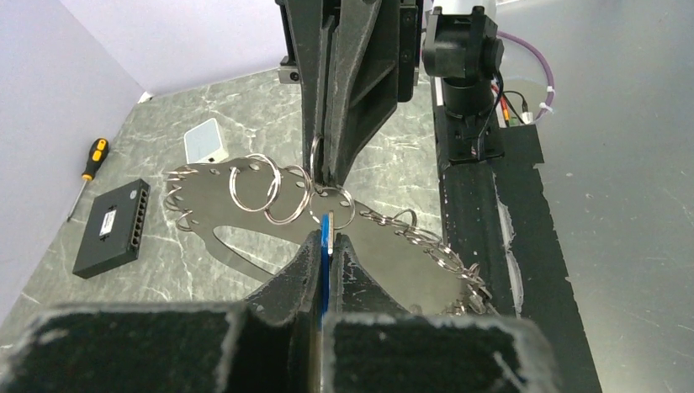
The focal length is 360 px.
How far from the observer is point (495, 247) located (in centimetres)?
40.0

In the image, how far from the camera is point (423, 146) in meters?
0.517

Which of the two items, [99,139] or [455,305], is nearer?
[455,305]

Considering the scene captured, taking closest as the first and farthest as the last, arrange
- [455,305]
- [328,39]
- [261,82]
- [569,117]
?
1. [328,39]
2. [455,305]
3. [569,117]
4. [261,82]

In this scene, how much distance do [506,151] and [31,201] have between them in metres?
0.794

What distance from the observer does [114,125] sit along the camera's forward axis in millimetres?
824

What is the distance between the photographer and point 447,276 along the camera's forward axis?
0.166 m

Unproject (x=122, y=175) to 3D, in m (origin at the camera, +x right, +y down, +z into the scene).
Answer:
(-0.446, -0.042, 0.715)

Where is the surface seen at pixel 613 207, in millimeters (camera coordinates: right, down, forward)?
(285, 12, 384)

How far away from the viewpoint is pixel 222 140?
2.170 ft

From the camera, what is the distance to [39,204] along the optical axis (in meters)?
0.656

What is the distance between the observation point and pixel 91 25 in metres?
0.772

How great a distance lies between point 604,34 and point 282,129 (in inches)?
20.52

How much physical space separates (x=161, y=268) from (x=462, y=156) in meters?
0.461

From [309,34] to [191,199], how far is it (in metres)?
0.084

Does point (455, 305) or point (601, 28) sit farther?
point (601, 28)

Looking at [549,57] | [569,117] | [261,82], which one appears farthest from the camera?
[261,82]

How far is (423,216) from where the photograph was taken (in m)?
0.453

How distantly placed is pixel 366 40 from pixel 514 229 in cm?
33.1

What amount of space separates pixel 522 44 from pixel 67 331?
660mm

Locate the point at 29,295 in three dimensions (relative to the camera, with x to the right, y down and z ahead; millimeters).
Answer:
(-531, 166, 600)

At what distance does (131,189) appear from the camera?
0.637 m

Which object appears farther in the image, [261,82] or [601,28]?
[261,82]
